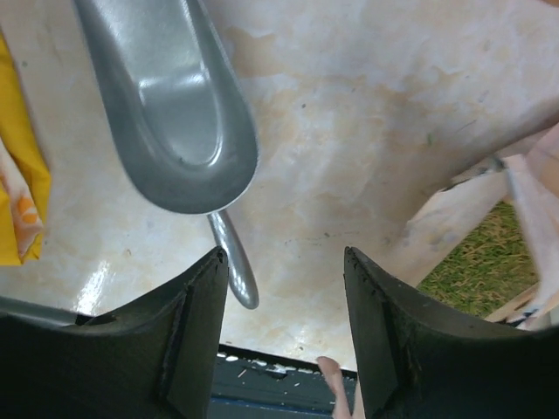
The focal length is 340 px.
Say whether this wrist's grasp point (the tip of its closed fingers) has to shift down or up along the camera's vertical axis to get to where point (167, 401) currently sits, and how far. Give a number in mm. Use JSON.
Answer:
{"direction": "down", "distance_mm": 23}

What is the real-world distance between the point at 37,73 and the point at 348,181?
220 mm

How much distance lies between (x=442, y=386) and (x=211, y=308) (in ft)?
0.255

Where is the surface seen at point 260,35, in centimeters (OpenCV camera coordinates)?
(-1.5, -11.0, 21.4)

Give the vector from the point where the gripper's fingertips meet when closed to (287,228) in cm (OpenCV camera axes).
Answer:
(0.2, -0.4, 13.7)

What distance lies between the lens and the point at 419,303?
0.088 meters

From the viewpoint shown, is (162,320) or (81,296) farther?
(81,296)

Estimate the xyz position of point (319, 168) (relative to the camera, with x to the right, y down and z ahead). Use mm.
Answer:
(28, -33, 268)

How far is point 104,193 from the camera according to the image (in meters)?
0.236

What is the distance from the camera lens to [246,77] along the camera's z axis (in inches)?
8.81

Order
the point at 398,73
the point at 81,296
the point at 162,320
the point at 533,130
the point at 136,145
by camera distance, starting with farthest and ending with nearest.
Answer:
the point at 533,130 > the point at 81,296 > the point at 398,73 > the point at 136,145 > the point at 162,320

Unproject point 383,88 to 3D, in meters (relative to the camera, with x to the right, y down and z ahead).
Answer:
(0.073, -0.089, 0.249)

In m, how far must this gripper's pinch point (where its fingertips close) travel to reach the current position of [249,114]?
0.097

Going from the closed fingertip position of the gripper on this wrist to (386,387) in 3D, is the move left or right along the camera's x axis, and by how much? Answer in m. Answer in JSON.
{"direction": "right", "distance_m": 0.025}

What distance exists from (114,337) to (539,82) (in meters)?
0.352

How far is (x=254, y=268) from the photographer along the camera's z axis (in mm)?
298

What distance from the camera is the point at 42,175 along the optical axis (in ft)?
0.689

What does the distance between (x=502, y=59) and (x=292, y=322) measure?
291mm

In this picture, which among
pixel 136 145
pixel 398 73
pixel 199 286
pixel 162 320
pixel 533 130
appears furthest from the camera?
pixel 533 130

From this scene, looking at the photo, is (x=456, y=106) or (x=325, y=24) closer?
(x=325, y=24)

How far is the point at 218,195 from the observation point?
0.224 meters

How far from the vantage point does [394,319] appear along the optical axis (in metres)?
0.080

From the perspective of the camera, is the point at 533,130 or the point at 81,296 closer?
the point at 81,296

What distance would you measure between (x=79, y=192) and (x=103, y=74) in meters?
0.083

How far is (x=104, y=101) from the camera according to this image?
201mm

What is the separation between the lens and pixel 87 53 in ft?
0.641

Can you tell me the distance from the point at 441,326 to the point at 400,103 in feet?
0.731
